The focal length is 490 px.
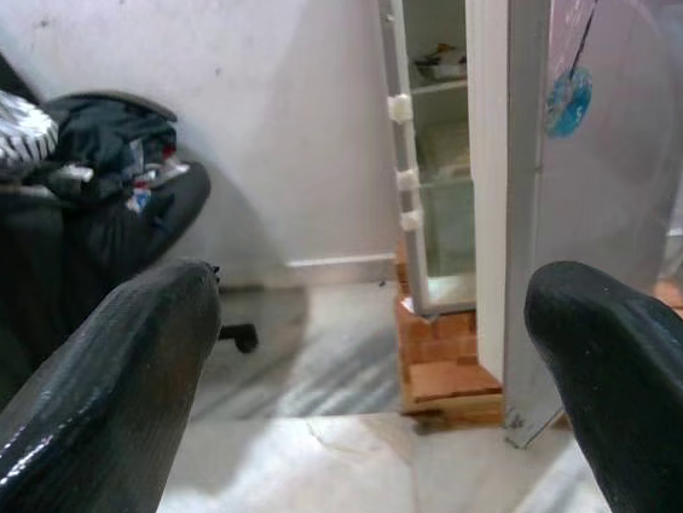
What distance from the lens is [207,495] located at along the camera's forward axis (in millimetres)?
955

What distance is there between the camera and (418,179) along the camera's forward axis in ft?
2.759

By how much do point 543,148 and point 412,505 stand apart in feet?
2.207

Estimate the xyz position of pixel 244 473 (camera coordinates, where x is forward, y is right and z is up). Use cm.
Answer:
(98.1, -19.3, -43.3)

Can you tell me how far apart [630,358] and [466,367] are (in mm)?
1020

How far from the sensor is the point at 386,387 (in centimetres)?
111.0

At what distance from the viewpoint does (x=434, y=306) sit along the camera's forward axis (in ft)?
3.194

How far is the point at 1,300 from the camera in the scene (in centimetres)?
84.7

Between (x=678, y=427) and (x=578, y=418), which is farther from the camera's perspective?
(x=578, y=418)

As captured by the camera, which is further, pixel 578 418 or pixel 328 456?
pixel 328 456

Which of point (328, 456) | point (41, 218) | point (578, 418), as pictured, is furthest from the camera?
point (328, 456)

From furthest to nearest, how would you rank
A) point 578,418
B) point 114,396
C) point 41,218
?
1. point 41,218
2. point 578,418
3. point 114,396

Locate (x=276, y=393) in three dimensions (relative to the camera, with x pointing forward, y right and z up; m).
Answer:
(1.147, -0.152, -0.319)

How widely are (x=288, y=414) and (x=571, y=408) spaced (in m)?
1.064

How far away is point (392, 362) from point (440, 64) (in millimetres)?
667

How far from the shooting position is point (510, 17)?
47.1 cm

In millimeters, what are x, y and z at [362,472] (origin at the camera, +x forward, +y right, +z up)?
(946, 39, -415)

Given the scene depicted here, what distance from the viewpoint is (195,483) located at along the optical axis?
3.214ft

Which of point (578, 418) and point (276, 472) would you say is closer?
point (578, 418)

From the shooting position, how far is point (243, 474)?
3.219 feet

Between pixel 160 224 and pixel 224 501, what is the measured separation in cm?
54.4

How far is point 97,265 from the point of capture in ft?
2.790

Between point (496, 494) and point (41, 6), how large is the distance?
54.26 inches
